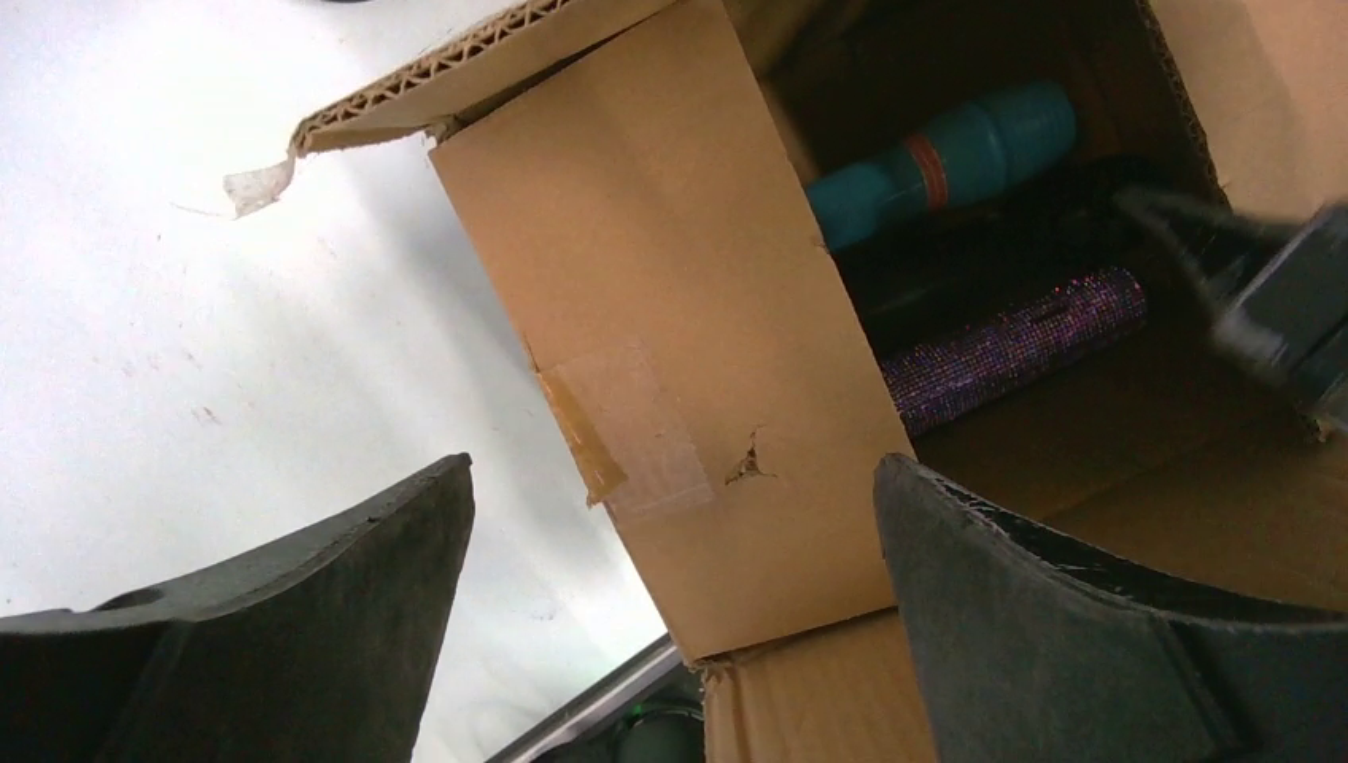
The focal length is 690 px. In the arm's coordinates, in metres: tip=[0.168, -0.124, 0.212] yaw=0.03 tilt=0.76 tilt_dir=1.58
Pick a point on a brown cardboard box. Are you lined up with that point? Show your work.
Brown cardboard box: pixel (615, 170)
Spot straight below the gripper: (670, 420)
Offset right in the picture ~ -0.016 m
Offset up in the picture ~ 0.076 m
Picture right, in the arm's axes = (cos(yaw), sin(yaw)) = (cos(0.03), sin(0.03)) = (1.000, 0.030)
Picture up, in the arm's axes = (-sin(yaw), cos(yaw)) = (-0.030, 1.000)
Move = offset right * picture right + offset up * picture up = -0.016 * (1.000, 0.030) + 0.076 * (-0.030, 1.000) = (-0.018, 0.076) m
Target = tip + move = (0.168, -0.124) + (-0.018, 0.076) = (0.150, -0.048) m
Length of the move = sqrt((-0.018)**2 + 0.076**2) = 0.078 m
Lined up (within 0.02 m)? 0.078 >= 0.02, so no
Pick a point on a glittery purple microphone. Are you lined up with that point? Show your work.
Glittery purple microphone: pixel (957, 372)
Spot straight below the gripper: (670, 420)
Offset right in the picture ~ 0.127 m
Offset up in the picture ~ 0.005 m
Picture right, in the arm's axes = (cos(yaw), sin(yaw)) = (cos(0.03), sin(0.03)) = (1.000, 0.030)
Picture up, in the arm's axes = (-sin(yaw), cos(yaw)) = (-0.030, 1.000)
Move = offset right * picture right + offset up * picture up = 0.127 * (1.000, 0.030) + 0.005 * (-0.030, 1.000) = (0.127, 0.009) m
Target = tip + move = (0.168, -0.124) + (0.127, 0.009) = (0.295, -0.115) m
Length of the move = sqrt(0.127**2 + 0.009**2) = 0.127 m
Lined up (within 0.02 m)? 0.127 >= 0.02, so no
